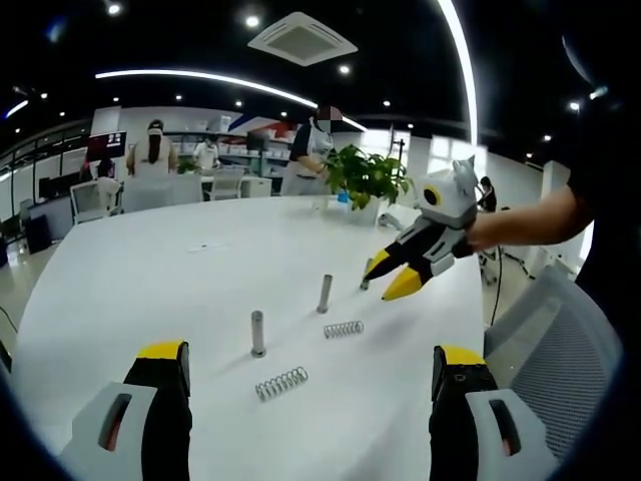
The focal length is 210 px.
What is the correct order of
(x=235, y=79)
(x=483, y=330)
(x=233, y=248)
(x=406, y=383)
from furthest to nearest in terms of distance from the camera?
(x=235, y=79) → (x=233, y=248) → (x=483, y=330) → (x=406, y=383)

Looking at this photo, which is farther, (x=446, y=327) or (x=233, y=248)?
(x=233, y=248)

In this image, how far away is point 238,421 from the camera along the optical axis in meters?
0.13

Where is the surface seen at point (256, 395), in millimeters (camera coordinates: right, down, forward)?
(-56, 136, 157)

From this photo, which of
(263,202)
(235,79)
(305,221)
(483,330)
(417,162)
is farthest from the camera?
(417,162)

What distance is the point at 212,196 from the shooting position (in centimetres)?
264.0

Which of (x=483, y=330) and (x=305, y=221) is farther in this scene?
(x=305, y=221)

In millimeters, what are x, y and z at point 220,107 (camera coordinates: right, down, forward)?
(-2338, -3412, 3933)

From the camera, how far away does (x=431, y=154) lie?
4269 millimetres

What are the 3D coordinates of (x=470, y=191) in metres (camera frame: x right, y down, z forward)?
(0.182, -0.067, 0.198)

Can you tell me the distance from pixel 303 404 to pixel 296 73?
15.177ft

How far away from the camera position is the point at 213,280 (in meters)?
0.33

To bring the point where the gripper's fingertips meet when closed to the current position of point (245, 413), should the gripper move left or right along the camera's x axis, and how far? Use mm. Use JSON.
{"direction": "left", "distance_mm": 66}

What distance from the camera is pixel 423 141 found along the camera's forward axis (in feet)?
14.19

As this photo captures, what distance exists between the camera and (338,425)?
136mm

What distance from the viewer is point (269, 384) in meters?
0.17

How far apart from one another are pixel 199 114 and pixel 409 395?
18.326 feet

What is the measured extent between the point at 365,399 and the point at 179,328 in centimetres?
22.9

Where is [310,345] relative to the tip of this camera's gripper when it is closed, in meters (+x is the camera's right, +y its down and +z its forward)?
(-0.011, 0.056, 0.117)

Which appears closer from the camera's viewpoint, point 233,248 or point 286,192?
point 233,248

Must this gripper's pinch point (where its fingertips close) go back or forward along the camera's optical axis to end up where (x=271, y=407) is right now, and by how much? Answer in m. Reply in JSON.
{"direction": "forward", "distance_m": 0.032}

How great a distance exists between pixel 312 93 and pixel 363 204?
4.55 meters

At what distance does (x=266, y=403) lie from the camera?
0.494ft

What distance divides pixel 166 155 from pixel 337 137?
4.96 m

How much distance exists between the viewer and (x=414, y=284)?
0.745ft

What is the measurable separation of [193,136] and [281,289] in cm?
510.3

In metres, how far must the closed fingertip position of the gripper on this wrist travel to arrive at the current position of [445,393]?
0.07
